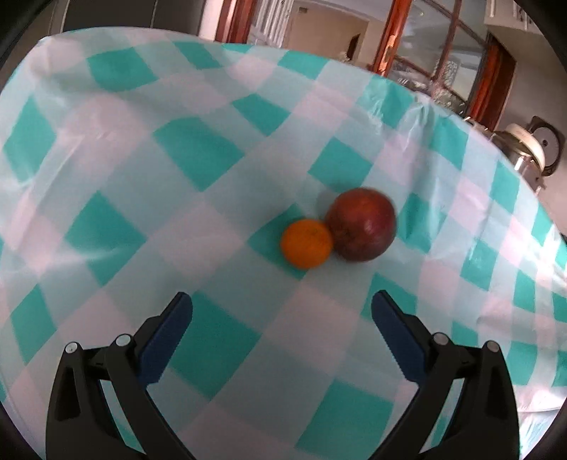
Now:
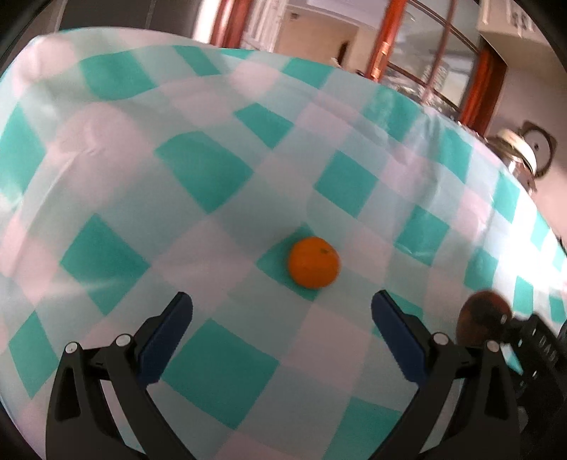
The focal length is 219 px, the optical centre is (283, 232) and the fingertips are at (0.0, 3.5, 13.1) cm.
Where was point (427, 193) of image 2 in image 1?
[422, 180]
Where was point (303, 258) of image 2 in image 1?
[294, 239]
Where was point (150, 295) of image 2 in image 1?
[145, 266]
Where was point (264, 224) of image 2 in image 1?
[256, 204]
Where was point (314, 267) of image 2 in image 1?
[305, 249]
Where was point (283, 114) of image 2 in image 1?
[279, 103]
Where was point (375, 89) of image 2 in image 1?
[369, 79]
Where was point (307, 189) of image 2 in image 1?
[300, 173]
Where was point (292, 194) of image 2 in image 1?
[286, 177]
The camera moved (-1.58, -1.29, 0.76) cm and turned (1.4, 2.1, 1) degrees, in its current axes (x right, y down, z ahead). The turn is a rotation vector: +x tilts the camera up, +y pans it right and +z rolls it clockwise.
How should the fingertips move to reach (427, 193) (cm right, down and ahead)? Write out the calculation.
Match in image 1: (422, 180)
Lens distortion: too large to triangulate
Depth: about 21.6 cm
Right of the camera: about 17.2 cm
Down from the camera: about -4.7 cm
From the fingertips = (right, down, depth) - fingertips = (17.2, -4.7, 21.6) - (0.0, 3.5, 13.1) = (17.2, -8.2, 8.5) cm
Is that point where the fingertips would close? no
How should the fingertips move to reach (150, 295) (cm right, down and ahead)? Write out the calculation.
Match in image 1: (145, 266)
Lens distortion: too large to triangulate
Depth: about 13.7 cm
Right of the camera: about -10.0 cm
Down from the camera: about 4.7 cm
From the fingertips = (right, down, depth) - fingertips = (-10.0, 4.7, 13.7) - (0.0, 3.5, 13.1) = (-10.0, 1.2, 0.6) cm
Is that point where the fingertips would close? no
